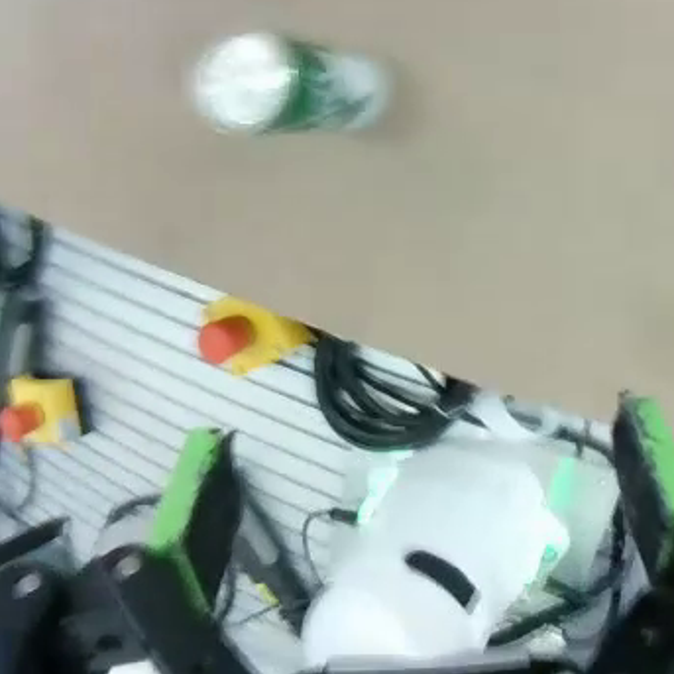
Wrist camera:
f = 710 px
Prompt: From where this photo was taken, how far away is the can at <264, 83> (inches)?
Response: 13.0 inches

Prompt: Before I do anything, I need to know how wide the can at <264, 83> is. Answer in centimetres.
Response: 4.7 centimetres

